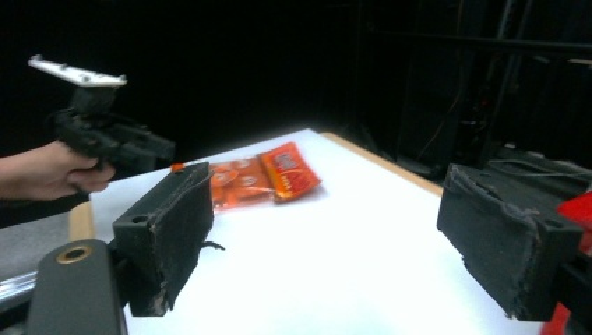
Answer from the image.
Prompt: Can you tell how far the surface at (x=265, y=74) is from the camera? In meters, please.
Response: The surface at (x=265, y=74) is at a depth of 1.348 metres.

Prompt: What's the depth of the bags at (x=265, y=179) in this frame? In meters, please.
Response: The bags at (x=265, y=179) are at a depth of 0.545 metres.

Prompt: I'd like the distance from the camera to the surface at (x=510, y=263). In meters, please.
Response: The image puts the surface at (x=510, y=263) at a depth of 0.071 metres.

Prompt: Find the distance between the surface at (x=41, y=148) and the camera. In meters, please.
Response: Relative to the camera, the surface at (x=41, y=148) sits at a depth of 0.390 metres.

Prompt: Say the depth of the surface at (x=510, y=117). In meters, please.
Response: The surface at (x=510, y=117) is at a depth of 1.947 metres.

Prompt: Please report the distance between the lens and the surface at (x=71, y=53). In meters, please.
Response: The range from the camera to the surface at (x=71, y=53) is 0.934 metres.

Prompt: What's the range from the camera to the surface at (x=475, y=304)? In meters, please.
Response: Along the camera's viewing axis, the surface at (x=475, y=304) is 0.331 metres out.

